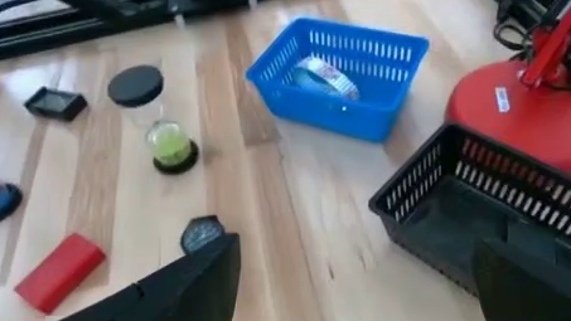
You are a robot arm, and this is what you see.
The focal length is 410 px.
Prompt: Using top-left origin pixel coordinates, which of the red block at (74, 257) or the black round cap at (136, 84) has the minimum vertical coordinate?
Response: the black round cap

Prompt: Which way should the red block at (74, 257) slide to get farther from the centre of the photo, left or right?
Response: left

